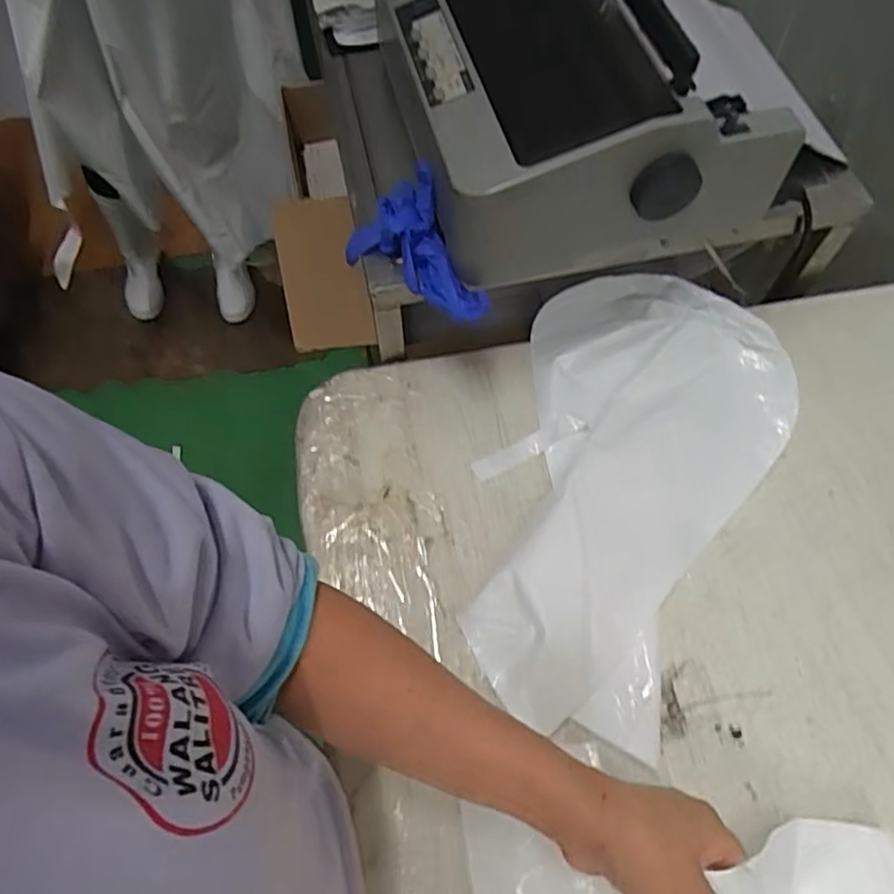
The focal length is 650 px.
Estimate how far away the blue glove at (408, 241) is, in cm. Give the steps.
Endpoints: (417, 166), (484, 315)
True size: about 13.6 cm
Size in pixels = sqrt((484 - 417)^2 + (315 - 166)^2) = 163 px
Depth = focal length * true size / size in pixels = 650 * 13.6 / 163 = 54.2 cm
